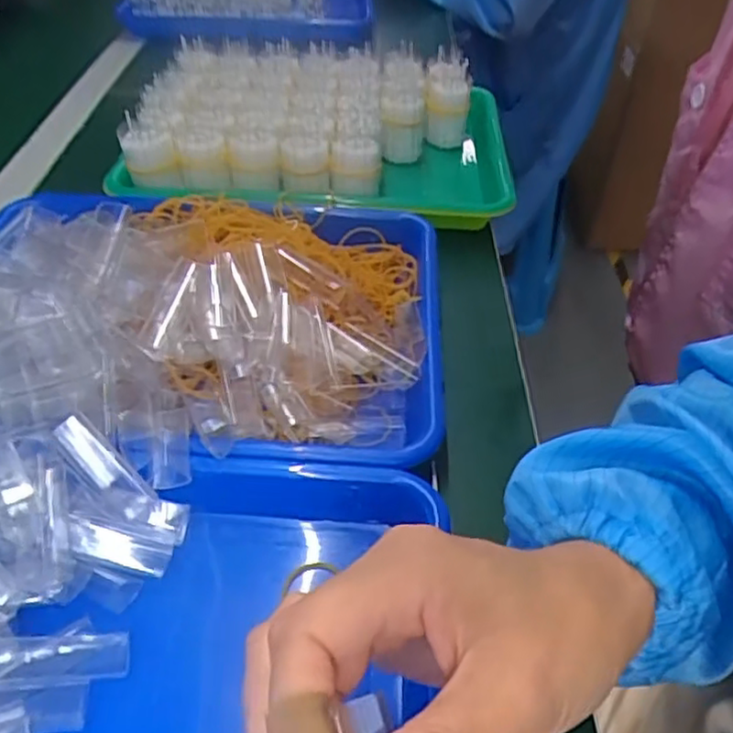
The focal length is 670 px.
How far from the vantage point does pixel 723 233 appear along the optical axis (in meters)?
0.551

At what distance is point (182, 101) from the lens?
562mm

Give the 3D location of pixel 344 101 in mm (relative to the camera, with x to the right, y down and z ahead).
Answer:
(-19, -231, 581)

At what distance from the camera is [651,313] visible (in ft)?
2.074

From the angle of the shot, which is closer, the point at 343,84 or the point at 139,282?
the point at 139,282

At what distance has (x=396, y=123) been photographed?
0.611 meters

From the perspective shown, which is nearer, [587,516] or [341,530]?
[587,516]

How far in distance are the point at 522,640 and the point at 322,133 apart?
45.3cm

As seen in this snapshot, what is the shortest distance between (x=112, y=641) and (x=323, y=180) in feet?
1.252

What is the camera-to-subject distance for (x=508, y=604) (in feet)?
0.640

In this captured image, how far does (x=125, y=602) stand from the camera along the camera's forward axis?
0.306 m

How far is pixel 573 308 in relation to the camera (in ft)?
5.811

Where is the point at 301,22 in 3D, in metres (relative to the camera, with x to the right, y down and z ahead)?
(-0.088, -0.471, 0.914)

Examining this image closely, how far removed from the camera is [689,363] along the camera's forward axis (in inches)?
14.13

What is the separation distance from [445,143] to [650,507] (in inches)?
20.10

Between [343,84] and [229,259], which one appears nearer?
[229,259]

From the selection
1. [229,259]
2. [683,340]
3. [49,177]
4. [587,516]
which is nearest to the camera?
[587,516]

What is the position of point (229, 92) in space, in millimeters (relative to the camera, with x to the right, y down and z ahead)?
(-118, -237, 577)

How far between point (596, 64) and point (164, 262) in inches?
43.84

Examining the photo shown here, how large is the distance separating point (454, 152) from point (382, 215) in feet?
0.571

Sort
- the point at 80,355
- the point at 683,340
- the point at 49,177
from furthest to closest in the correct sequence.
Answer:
the point at 49,177 > the point at 683,340 > the point at 80,355

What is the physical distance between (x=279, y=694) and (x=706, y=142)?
65.0cm

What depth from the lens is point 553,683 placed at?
7.37 inches
